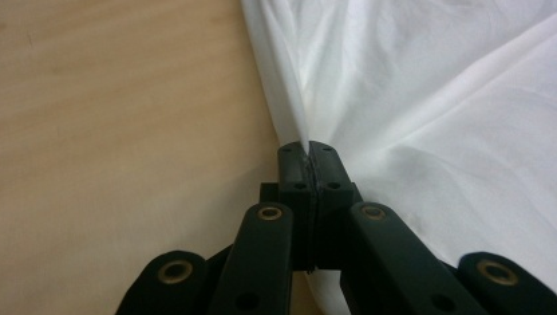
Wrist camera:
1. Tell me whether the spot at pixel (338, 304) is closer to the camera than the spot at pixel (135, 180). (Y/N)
Y
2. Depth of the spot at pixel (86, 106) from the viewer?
about 14.8 centimetres
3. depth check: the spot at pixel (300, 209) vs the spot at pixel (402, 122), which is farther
the spot at pixel (402, 122)
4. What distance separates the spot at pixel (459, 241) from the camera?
about 10.3 centimetres
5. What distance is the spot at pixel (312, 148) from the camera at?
about 10.1 centimetres
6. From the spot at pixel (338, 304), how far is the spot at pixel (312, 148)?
about 5.0 centimetres
